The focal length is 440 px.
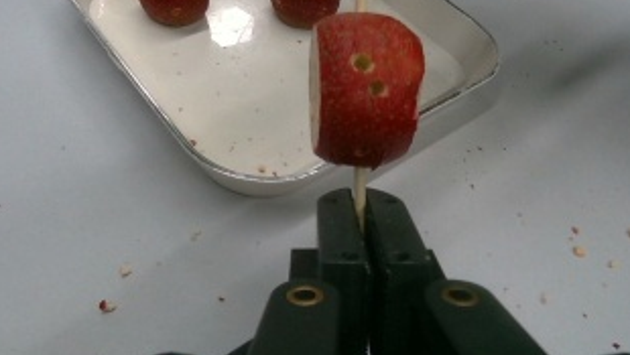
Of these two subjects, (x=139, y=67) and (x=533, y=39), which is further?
(x=533, y=39)

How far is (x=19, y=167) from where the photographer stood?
0.465 ft

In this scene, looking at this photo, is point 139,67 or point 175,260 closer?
point 175,260

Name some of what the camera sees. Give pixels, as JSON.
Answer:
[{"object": "skewer", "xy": [362, 173]}]

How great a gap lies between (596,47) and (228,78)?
0.690ft

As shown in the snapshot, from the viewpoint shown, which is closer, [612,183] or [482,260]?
[482,260]

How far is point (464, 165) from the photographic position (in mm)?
178

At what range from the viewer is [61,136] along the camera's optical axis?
152 mm

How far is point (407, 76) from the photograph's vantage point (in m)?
0.072

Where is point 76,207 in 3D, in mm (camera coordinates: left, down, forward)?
(75, 10, 136)

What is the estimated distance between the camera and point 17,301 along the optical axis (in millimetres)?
116

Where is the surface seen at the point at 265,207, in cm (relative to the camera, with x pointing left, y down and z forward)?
(1.7, 1.0, 14.9)

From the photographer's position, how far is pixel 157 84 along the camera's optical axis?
0.171 meters

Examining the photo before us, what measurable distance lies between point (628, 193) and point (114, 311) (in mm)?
200

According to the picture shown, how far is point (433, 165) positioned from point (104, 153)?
121 millimetres

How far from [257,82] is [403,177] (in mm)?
70

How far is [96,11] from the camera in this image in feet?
0.628

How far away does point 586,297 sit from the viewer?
0.149m
